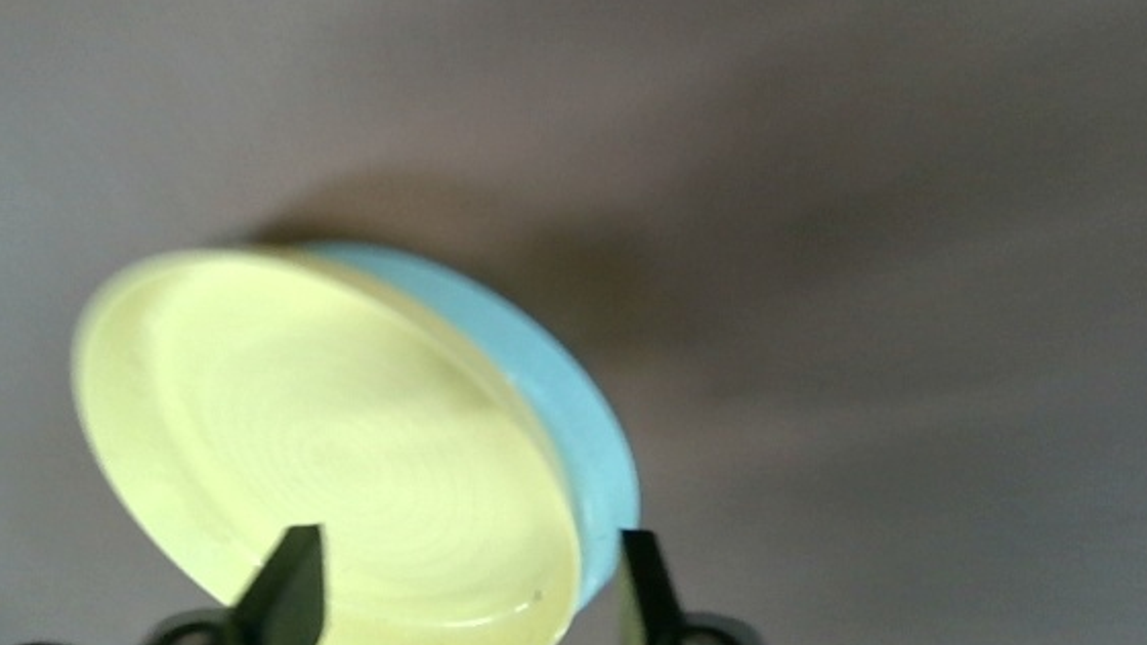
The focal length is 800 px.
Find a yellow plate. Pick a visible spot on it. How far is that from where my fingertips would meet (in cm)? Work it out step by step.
Where the fingertips would meet: at (475, 566), depth ~ 16.4 cm
Yellow plate: at (261, 396), depth ~ 27.8 cm
Ahead = object depth - fingertip depth = 27.8 - 16.4 = 11.4 cm
Right of the fingertips ~ -8.3 cm
Down from the fingertips ~ -1.8 cm
Straight-line distance = sqrt(ahead**2 + right**2 + down**2) = sqrt(11.4**2 + (-8.3)**2 + (-1.8)**2) = 14.2 cm
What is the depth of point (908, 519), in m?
0.24
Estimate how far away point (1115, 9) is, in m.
0.16
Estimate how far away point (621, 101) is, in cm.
20.3
